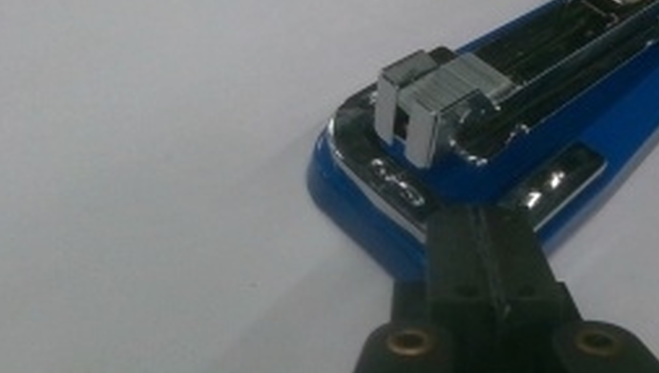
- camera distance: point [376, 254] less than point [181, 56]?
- Yes
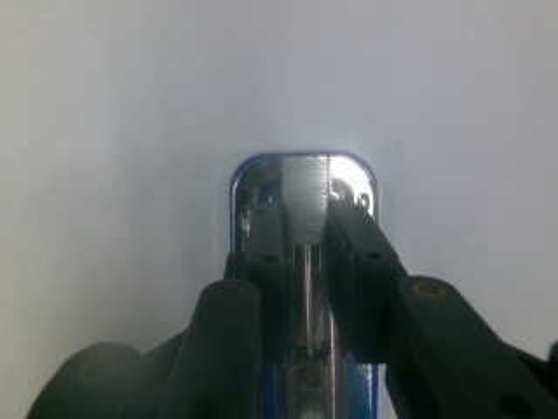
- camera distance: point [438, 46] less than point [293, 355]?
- No
